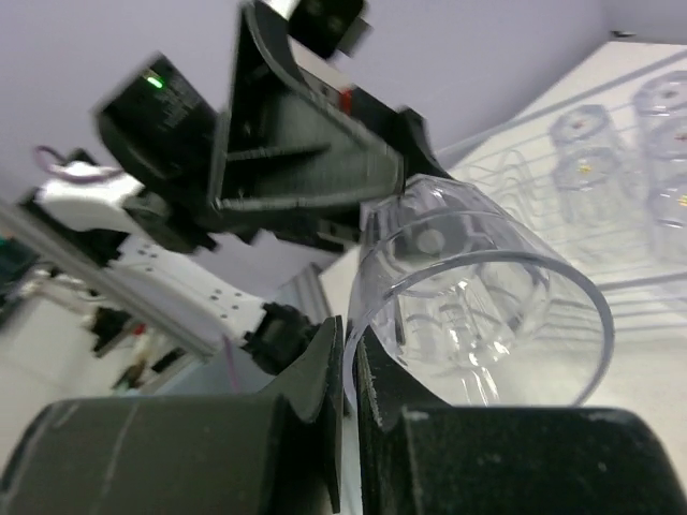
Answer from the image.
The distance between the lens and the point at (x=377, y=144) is 5.6 in.
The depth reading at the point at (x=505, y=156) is 28.9 in.
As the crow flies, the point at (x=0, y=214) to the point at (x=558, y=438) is 34.7 in.
